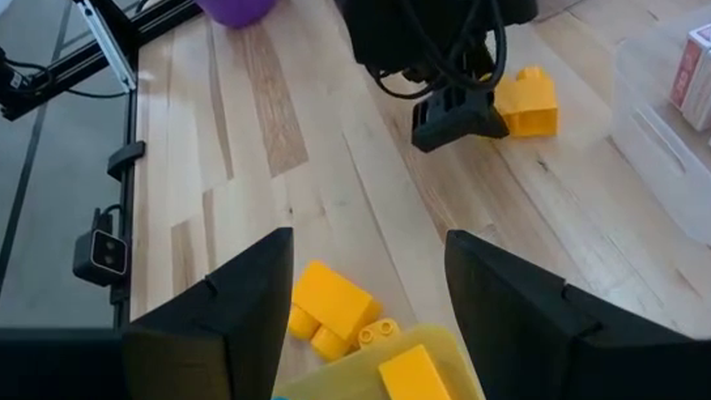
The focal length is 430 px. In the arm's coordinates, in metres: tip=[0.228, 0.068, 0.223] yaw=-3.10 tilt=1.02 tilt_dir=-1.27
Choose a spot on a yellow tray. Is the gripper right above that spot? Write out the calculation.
Yellow tray: at (347, 384)
Where the gripper would land: (482, 386)
Gap right in the image ≈ -0.088 m
Gap up in the image ≈ 0.003 m
Image right, in the arm's axes = (cos(yaw), sin(yaw)) = (cos(-3.10), sin(-3.10)) = (-0.999, -0.042)
Image up, in the arm's axes = (-sin(yaw), cos(yaw)) = (0.042, -0.999)
Move = gap right × image right + gap up × image up = -0.088 × (-0.999, -0.042) + 0.003 × (0.042, -0.999) = (0.088, 0.001) m
Target = tip + move = (0.228, 0.068) + (0.088, 0.001) = (0.316, 0.069) m
Length of the move = √(0.088² + 0.001²) = 0.088 m
Lined up (within 0.02 m)? 0.088 ≥ 0.02, so no
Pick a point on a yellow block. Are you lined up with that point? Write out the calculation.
Yellow block: at (335, 307)
Where the gripper would land: (482, 386)
Gap right in the image ≈ -0.094 m
Gap up in the image ≈ 0.056 m
Image right, in the arm's axes = (cos(yaw), sin(yaw)) = (cos(-3.10), sin(-3.10)) = (-0.999, -0.042)
Image up, in the arm's axes = (-sin(yaw), cos(yaw)) = (0.042, -0.999)
Move = gap right × image right + gap up × image up = -0.094 × (-0.999, -0.042) + 0.056 × (0.042, -0.999) = (0.096, -0.052) m
Target = tip + move = (0.228, 0.068) + (0.096, -0.052) = (0.324, 0.016) m
Length of the move = √(0.096² + (-0.052)²) = 0.109 m
Lined up (within 0.02 m)? 0.109 ≥ 0.02, so no
